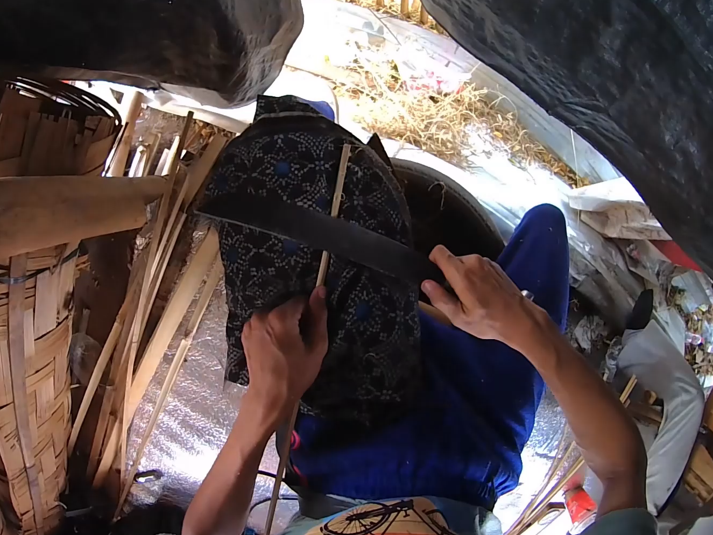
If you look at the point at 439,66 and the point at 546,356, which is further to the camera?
the point at 439,66

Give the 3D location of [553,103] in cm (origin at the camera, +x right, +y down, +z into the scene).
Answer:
(36.8, -27.8, 46.0)

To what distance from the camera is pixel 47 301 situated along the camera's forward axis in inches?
13.06

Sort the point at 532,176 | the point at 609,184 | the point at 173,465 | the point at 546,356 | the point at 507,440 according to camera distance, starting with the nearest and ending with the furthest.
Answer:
the point at 546,356 < the point at 507,440 < the point at 173,465 < the point at 609,184 < the point at 532,176

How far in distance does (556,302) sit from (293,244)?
15.25 inches

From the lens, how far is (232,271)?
350mm

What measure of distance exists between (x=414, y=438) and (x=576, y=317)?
1.102m

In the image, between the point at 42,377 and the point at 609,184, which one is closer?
the point at 42,377

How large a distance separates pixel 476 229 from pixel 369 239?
1.205ft

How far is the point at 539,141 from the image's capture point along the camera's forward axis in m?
0.964

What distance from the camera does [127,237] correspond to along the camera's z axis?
0.491m

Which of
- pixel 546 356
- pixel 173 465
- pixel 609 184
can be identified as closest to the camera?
pixel 546 356

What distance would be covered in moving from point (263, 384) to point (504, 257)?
41.2 centimetres

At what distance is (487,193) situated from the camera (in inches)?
35.76

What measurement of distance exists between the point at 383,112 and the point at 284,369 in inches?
33.53

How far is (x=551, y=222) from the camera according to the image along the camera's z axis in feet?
1.663

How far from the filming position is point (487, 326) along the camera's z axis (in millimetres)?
324

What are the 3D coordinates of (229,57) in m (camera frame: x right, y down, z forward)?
(-0.213, -0.380, 0.474)

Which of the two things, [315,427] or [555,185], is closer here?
[315,427]

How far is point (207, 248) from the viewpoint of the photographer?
1.469 feet

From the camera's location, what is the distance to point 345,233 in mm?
348

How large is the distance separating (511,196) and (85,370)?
1.226 metres

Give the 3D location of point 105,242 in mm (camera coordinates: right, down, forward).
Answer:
(-473, -44, 494)
